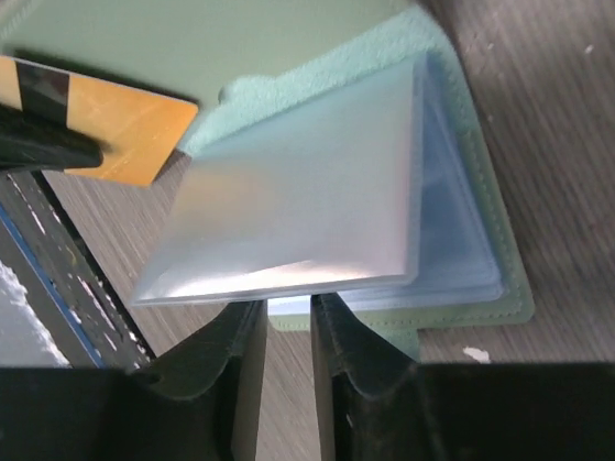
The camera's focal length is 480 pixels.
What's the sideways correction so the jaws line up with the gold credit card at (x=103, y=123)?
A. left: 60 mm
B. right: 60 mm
A

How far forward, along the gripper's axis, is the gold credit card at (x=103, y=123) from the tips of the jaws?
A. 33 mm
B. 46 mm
B

